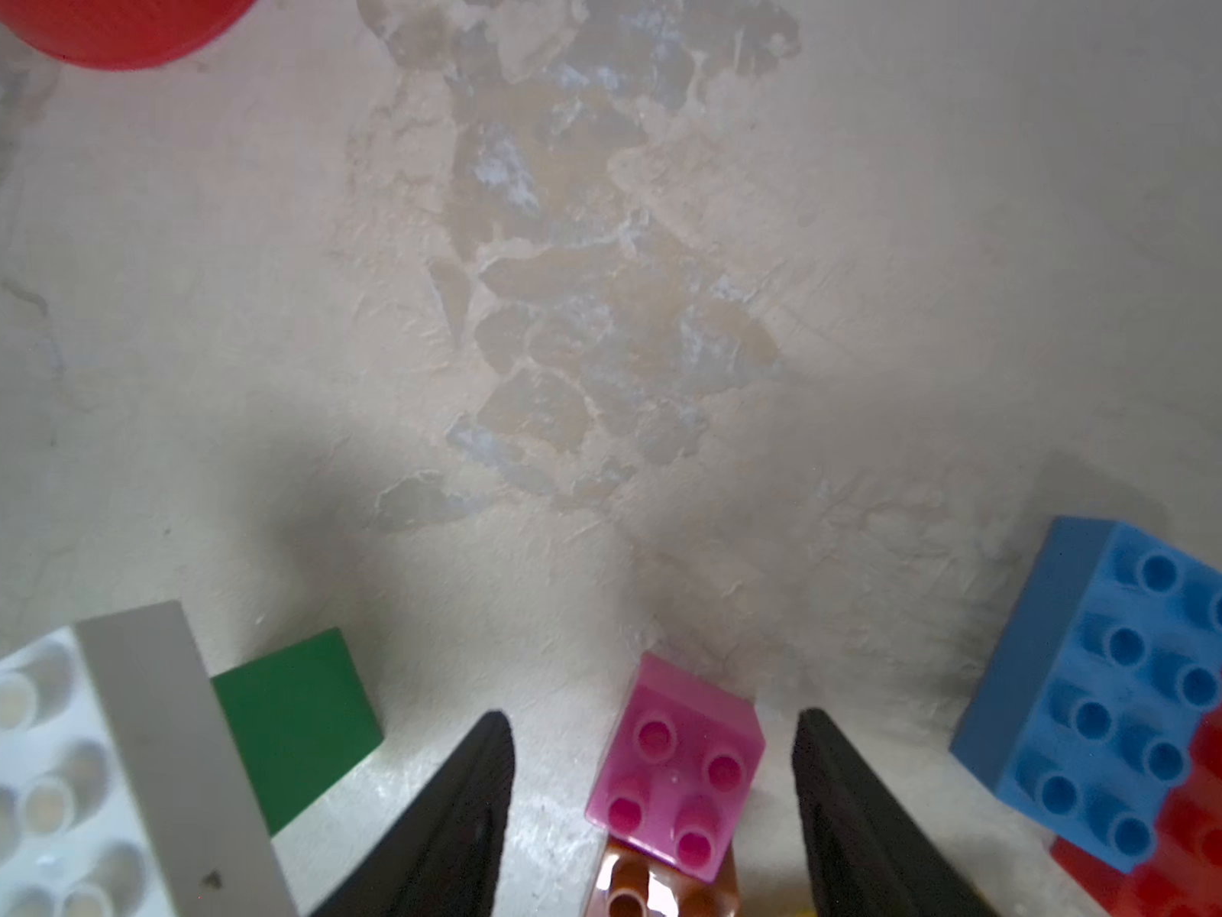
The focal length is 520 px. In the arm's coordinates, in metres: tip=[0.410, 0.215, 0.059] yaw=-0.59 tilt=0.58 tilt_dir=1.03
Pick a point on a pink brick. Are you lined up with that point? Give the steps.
Pink brick: at (677, 782)
Going straight down, the gripper lands at: (659, 706)
Error right in the image ≈ 0.004 m
Error up in the image ≈ -0.015 m
Image right, in the arm's axes = (cos(yaw), sin(yaw)) = (cos(-0.59), sin(-0.59)) = (0.831, -0.556)
Image up, in the arm's axes = (-sin(yaw), cos(yaw)) = (0.556, 0.831)
Move = error right × image right + error up × image up = 0.004 × (0.831, -0.556) + (-0.015) × (0.556, 0.831) = (-0.005, -0.015) m
Goal = tip + move = (0.410, 0.215) + (-0.005, -0.015) = (0.405, 0.200) m
Distance to move = √((-0.005)² + (-0.015)²) = 0.016 m
Lined up (within 0.02 m)? 0.016 < 0.02, so yes
